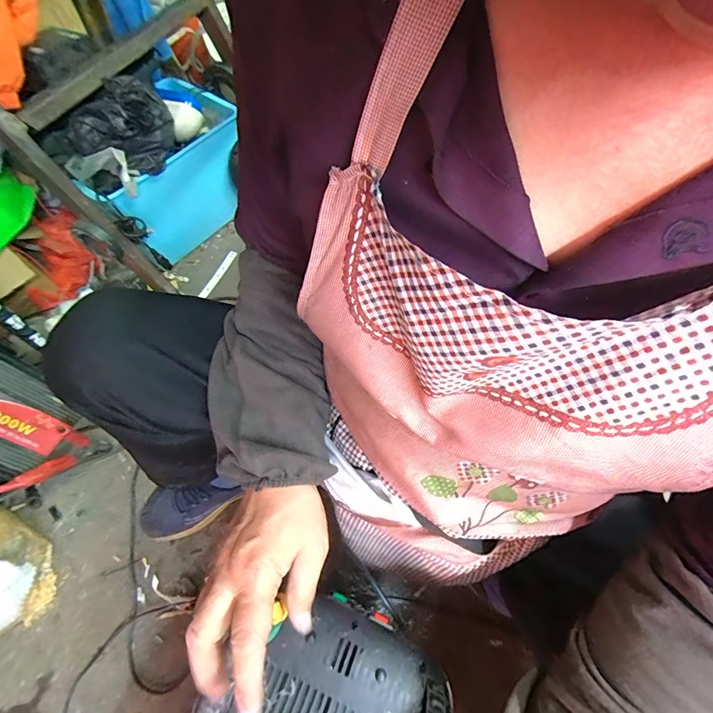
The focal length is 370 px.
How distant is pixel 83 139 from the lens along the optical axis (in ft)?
2.31

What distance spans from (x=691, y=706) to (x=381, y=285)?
30.0 cm

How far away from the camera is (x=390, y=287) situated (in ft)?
0.70

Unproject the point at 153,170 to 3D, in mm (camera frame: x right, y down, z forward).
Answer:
(-427, -391, 784)

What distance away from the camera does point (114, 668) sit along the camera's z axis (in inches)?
23.98

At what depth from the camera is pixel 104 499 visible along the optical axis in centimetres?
73.7

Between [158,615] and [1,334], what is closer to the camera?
[158,615]

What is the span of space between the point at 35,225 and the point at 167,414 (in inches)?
31.75

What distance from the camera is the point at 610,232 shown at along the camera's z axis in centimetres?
16.1

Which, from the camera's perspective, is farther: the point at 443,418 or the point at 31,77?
the point at 31,77

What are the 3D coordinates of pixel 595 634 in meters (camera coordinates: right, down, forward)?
(0.173, 0.201, 0.270)

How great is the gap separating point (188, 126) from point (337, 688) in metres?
1.03

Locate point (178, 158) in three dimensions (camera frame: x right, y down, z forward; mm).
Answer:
(-388, -432, 814)

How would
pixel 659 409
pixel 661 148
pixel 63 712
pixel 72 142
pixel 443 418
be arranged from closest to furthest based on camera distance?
pixel 661 148
pixel 659 409
pixel 443 418
pixel 63 712
pixel 72 142

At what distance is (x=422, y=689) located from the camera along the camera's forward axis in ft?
1.16

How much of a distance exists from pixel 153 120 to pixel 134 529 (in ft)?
2.63

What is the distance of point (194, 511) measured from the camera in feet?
2.18

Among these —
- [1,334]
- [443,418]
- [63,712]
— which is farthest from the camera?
[1,334]

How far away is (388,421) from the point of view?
0.30 m

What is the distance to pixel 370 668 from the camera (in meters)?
0.36

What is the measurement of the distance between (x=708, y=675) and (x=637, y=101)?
305mm

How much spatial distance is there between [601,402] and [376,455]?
0.18 metres

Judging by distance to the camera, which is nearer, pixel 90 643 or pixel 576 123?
pixel 576 123
